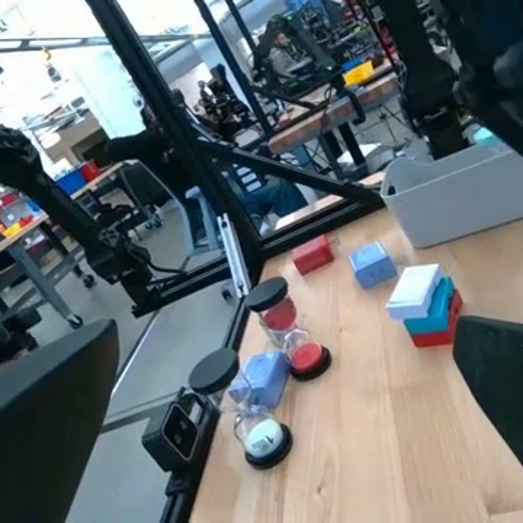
How wide do my fingers need to spread to hold the blue block near (371, 262)? [millimetres] Leave out the unit.
=> 42
Which has the larger depth value, the red block near (313, 254) or the blue block near (371, 262)?
=> red block
Measure the blue block near (371, 262) to the small grey bin near (458, 195), straight line. [millimetres] Leave out the unit.
=> 121
